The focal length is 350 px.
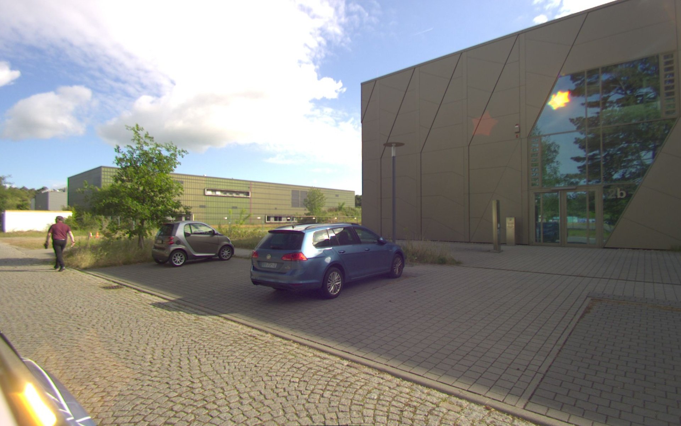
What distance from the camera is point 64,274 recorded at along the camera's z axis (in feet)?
35.1

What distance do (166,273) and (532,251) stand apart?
13273 millimetres

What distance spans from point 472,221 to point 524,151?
4.01m

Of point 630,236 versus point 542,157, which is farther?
point 542,157

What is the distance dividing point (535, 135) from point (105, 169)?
209ft

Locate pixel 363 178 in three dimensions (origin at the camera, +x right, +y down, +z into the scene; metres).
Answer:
(1.79, -2.09, 22.69)

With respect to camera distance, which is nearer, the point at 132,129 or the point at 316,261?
the point at 316,261

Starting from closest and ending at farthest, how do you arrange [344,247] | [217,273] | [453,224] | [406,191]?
[344,247], [217,273], [453,224], [406,191]

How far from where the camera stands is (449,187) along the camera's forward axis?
1891cm

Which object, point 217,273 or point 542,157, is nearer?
point 217,273

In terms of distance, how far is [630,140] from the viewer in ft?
106

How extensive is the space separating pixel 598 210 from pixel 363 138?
514 inches

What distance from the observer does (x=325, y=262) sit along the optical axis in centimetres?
688

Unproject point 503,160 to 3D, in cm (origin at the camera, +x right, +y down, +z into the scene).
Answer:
(815, -241, 1716)

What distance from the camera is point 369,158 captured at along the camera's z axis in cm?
2252

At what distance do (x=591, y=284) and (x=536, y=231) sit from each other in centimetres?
928

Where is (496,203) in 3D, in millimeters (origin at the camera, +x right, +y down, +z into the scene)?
(6389, -318, 14043)

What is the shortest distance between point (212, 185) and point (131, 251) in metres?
61.3

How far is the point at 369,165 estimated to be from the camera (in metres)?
22.4

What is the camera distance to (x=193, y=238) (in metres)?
12.7

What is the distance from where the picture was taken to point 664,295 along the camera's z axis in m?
6.63

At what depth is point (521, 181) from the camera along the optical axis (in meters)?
16.6

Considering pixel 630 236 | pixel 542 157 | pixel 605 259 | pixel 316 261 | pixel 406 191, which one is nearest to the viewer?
pixel 316 261
